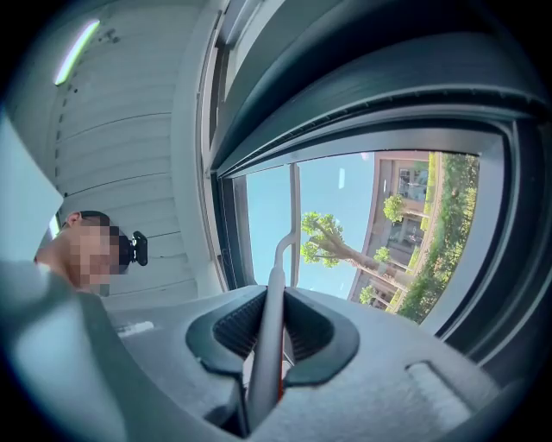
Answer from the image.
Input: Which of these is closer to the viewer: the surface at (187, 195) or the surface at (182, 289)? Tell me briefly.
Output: The surface at (187, 195) is closest.
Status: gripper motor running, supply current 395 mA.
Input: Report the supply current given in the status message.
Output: The supply current is 395 mA.
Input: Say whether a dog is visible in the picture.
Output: No, there is no dog.
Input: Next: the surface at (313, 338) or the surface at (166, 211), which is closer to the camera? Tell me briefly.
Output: The surface at (313, 338) is nearer.
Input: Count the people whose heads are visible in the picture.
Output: There is one person visible.
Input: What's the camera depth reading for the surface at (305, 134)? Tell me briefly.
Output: Looks like 10.8 centimeters.
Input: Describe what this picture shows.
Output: A sideways fisheye view shows a gripper around a grey rod-like handle near a window, with a tree and a building outside and a person with a blurred face on the left.
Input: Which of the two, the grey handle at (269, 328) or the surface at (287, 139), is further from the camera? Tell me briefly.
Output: That would be the surface at (287, 139).
